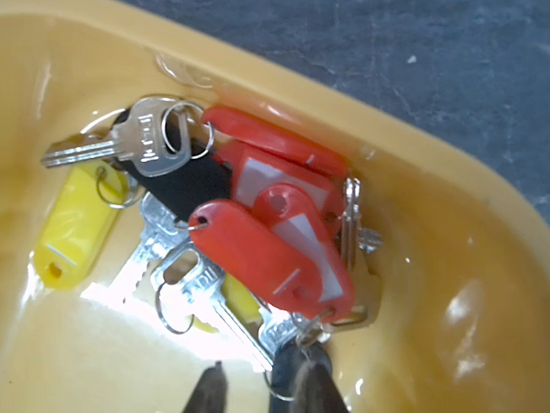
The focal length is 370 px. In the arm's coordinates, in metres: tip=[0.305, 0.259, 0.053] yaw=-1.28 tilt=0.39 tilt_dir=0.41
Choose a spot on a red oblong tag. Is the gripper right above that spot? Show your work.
Red oblong tag: pixel (233, 239)
Where the gripper would land: (272, 310)
Error right in the image ≈ -0.012 m
Error up in the image ≈ 0.027 m
Image right, in the arm's axes = (cos(yaw), sin(yaw)) = (cos(-1.28), sin(-1.28)) = (0.287, -0.958)
Image up, in the arm's axes = (-sin(yaw), cos(yaw)) = (0.958, 0.287)
Move = error right × image right + error up × image up = -0.012 × (0.287, -0.958) + 0.027 × (0.958, 0.287) = (0.022, 0.019) m
New position = tip + move = (0.305, 0.259) + (0.022, 0.019) = (0.327, 0.278) m
Distance to move = √(0.022² + 0.019²) = 0.029 m
Lined up (within 0.02 m)? 0.029 ≥ 0.02, so no
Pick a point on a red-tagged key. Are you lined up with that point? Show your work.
Red-tagged key: pixel (284, 209)
Where the gripper would land: (272, 310)
Error right in the image ≈ 0.004 m
Error up in the image ≈ 0.035 m
Image right, in the arm's axes = (cos(yaw), sin(yaw)) = (cos(-1.28), sin(-1.28)) = (0.287, -0.958)
Image up, in the arm's axes = (-sin(yaw), cos(yaw)) = (0.958, 0.287)
Move = error right × image right + error up × image up = 0.004 × (0.287, -0.958) + 0.035 × (0.958, 0.287) = (0.035, 0.006) m
New position = tip + move = (0.305, 0.259) + (0.035, 0.006) = (0.340, 0.265) m
Distance to move = √(0.035² + 0.006²) = 0.036 m
Lined up (within 0.02 m)? 0.036 ≥ 0.02, so no
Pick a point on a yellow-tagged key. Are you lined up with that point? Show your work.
Yellow-tagged key: pixel (79, 221)
Where the gripper would land: (272, 310)
Error right in the image ≈ -0.069 m
Error up in the image ≈ 0.029 m
Image right, in the arm's axes = (cos(yaw), sin(yaw)) = (cos(-1.28), sin(-1.28)) = (0.287, -0.958)
Image up, in the arm's axes = (-sin(yaw), cos(yaw)) = (0.958, 0.287)
Move = error right × image right + error up × image up = -0.069 × (0.287, -0.958) + 0.029 × (0.958, 0.287) = (0.008, 0.074) m
New position = tip + move = (0.305, 0.259) + (0.008, 0.074) = (0.313, 0.333) m
Distance to move = √(0.008² + 0.074²) = 0.074 m
Lined up (within 0.02 m)? 0.074 ≥ 0.02, so no
